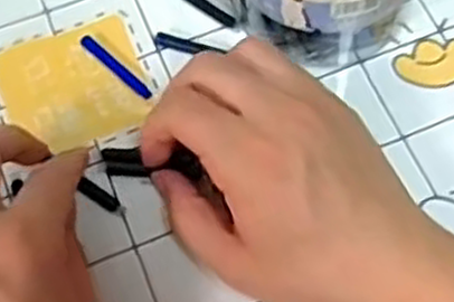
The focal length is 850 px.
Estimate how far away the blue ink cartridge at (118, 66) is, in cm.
45.1
